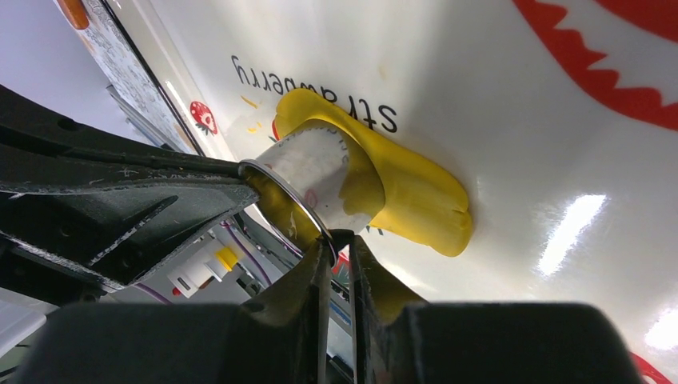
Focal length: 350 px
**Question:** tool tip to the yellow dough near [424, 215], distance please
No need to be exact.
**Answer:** 4 cm.

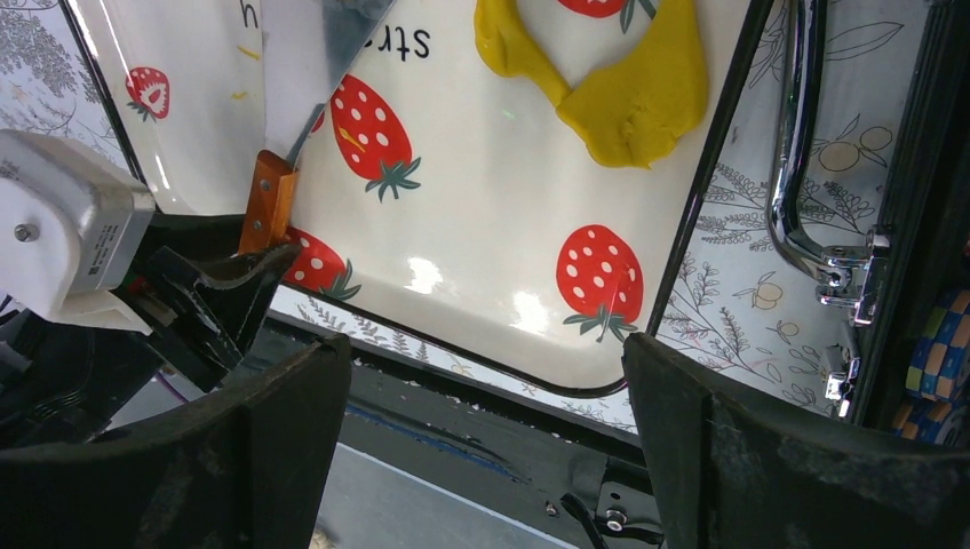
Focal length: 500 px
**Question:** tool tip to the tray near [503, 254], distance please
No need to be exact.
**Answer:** 11 cm.

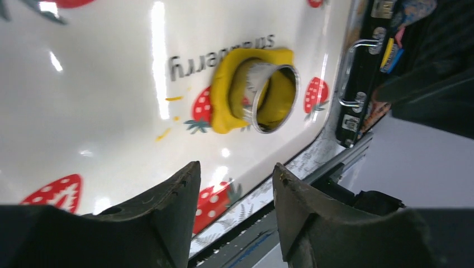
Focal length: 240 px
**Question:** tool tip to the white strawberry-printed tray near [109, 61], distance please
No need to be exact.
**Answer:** 9 cm.

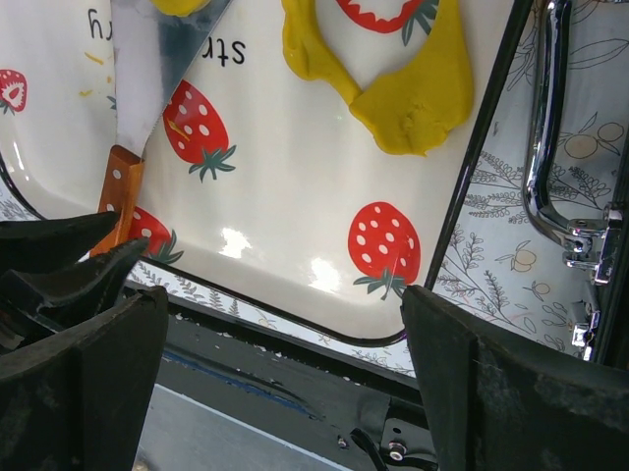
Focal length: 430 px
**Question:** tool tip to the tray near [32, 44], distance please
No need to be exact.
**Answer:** 26 cm.

